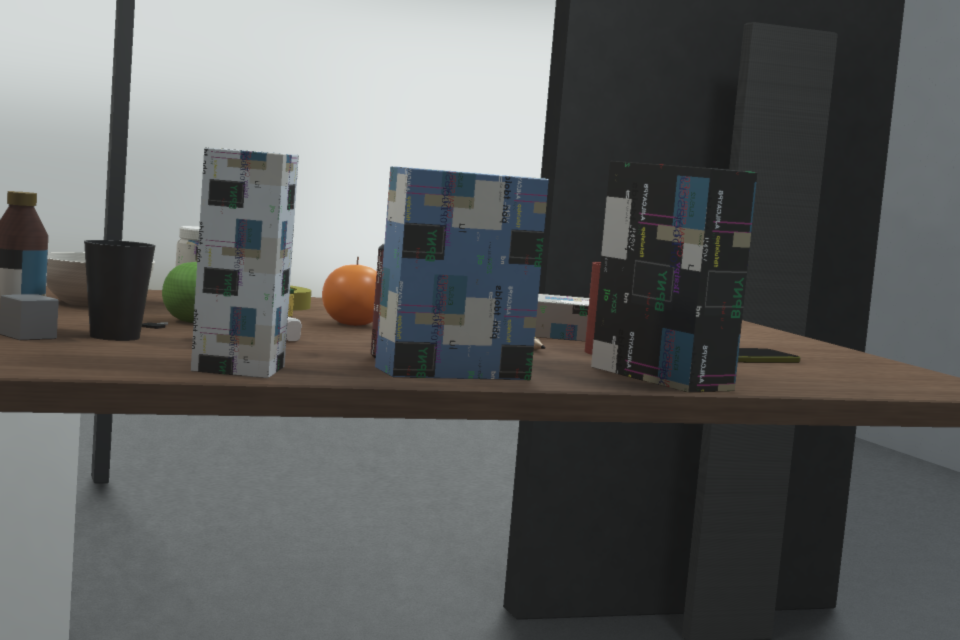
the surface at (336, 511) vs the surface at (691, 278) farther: the surface at (336, 511)
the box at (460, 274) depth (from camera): 141 centimeters
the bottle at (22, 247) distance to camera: 148 centimeters
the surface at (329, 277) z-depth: 177 centimeters
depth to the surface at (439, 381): 140 centimeters
